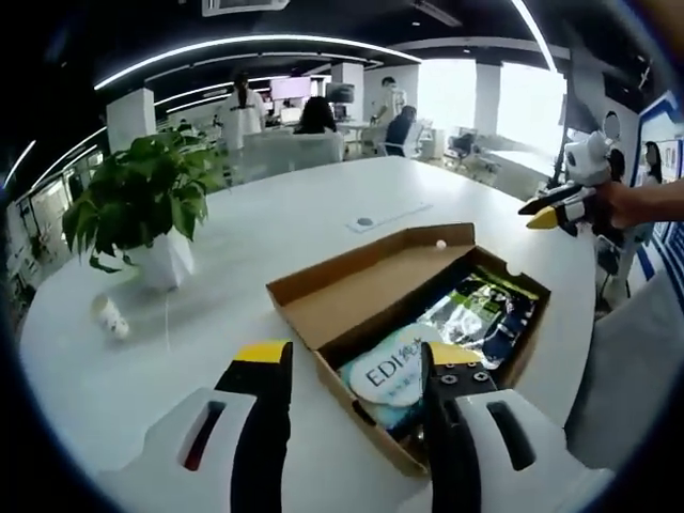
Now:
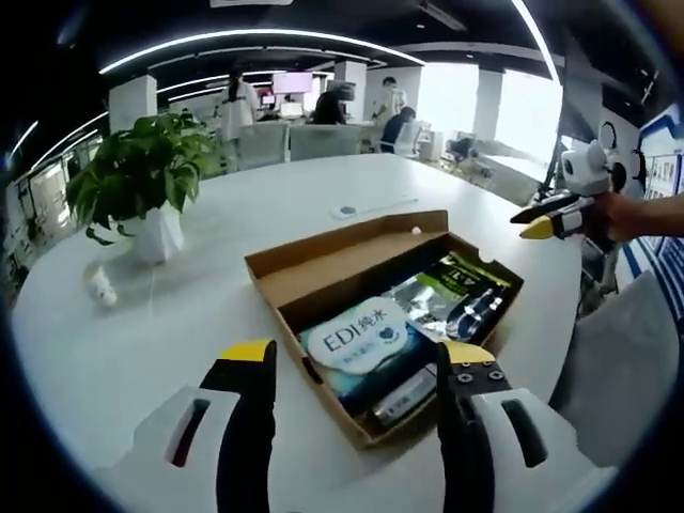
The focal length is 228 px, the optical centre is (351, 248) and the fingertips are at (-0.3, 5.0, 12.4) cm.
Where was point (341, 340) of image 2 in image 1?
[384, 373]
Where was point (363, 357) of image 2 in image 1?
[407, 389]
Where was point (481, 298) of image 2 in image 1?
[512, 314]
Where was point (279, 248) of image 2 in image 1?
[301, 273]
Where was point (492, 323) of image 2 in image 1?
[523, 339]
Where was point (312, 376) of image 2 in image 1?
[359, 414]
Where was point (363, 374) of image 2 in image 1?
[408, 406]
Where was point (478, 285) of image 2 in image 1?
[508, 301]
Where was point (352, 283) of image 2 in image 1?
[386, 309]
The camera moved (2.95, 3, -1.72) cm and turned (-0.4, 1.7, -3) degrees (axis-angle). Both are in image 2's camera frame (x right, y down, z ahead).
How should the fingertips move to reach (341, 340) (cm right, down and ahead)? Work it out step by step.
In image 1: (384, 373)
Lens distortion: too large to triangulate
Depth ≈ 21.4 cm
Right of the camera ≈ -1.0 cm
Down from the camera ≈ 9.2 cm
Offset = (right, down, depth) − fingertips = (-1.0, 9.2, 21.4) − (-0.3, 5.0, 12.4) = (-0.7, 4.2, 9.0) cm
Is that point where the fingertips would close? no
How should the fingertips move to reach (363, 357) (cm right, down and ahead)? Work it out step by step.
In image 1: (407, 389)
Lens distortion: too large to triangulate
Depth ≈ 19.9 cm
Right of the camera ≈ 1.2 cm
Down from the camera ≈ 10.4 cm
Offset = (right, down, depth) − fingertips = (1.2, 10.4, 19.9) − (-0.3, 5.0, 12.4) = (1.5, 5.4, 7.5) cm
Is that point where the fingertips would close? no
